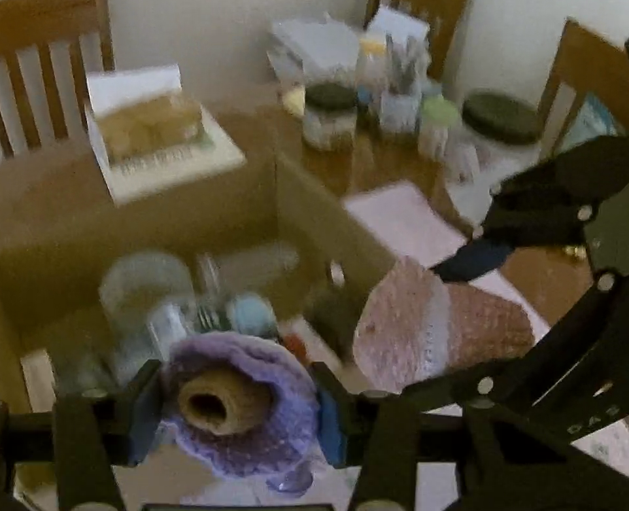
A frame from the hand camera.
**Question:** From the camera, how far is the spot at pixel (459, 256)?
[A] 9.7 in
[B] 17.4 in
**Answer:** [A]

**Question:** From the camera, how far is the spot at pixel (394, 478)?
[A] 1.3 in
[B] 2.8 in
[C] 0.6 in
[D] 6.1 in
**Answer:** [B]

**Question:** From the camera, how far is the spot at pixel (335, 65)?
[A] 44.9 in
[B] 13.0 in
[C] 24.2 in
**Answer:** [A]

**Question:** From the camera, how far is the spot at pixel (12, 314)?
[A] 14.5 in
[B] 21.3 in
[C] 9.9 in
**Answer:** [A]

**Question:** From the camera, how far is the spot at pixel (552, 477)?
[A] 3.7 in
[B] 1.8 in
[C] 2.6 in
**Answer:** [C]

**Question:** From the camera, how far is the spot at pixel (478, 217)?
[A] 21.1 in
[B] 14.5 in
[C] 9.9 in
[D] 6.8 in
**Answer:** [A]

